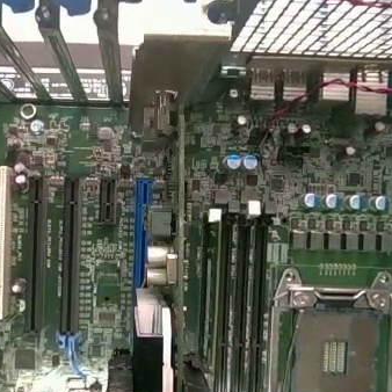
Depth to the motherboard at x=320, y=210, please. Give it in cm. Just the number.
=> 28.0
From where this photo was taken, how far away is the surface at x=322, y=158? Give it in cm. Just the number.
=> 28.2
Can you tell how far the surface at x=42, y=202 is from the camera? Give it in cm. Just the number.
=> 25.4
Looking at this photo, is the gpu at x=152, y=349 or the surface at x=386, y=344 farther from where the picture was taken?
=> surface at x=386, y=344
